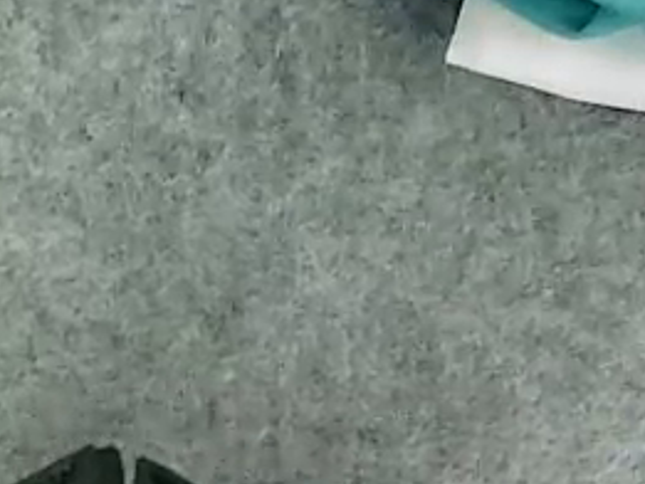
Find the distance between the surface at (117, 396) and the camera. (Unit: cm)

Roughly 22.7 cm.

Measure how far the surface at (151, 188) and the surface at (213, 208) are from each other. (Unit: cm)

I'd say 1.3 cm.

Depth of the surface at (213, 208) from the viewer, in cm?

Roughly 21.8 cm.

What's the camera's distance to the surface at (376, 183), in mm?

The surface at (376, 183) sits about 221 mm away.

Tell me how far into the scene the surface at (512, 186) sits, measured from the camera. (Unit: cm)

22.5 cm or so.

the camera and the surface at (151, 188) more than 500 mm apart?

No

